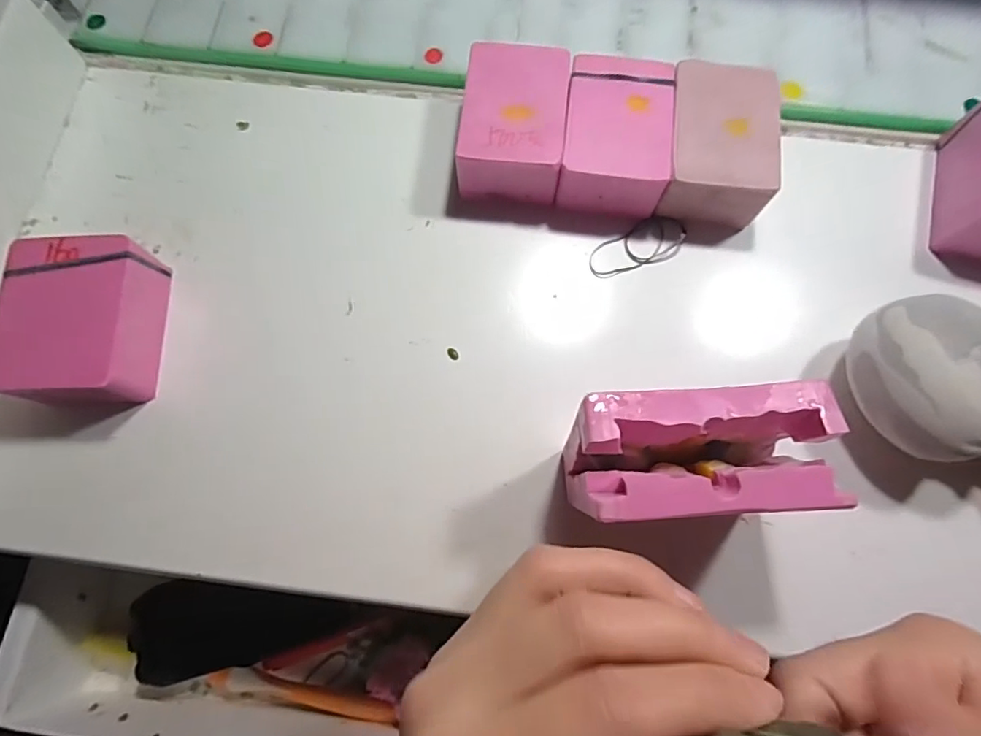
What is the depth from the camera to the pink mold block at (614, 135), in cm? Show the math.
Opposite edges: (629, 58), (609, 213)
Actual size across the line of sight ≈ 7.7 cm
Size in the image = sqrt((629 - 609)^2 + (213 - 58)^2) = 156 px
Focal length ≈ 530 px
Distance = focal length * actual size / size in the image = 530 * 7.7 / 156 = 26.2 cm
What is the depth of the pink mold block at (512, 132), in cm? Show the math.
Opposite edges: (512, 43), (513, 199)
Actual size across the line of sight ≈ 7.7 cm
Size in the image = sqrt((513 - 512)^2 + (199 - 43)^2) = 156 px
Distance = focal length * actual size / size in the image = 530 * 7.7 / 156 = 26.2 cm
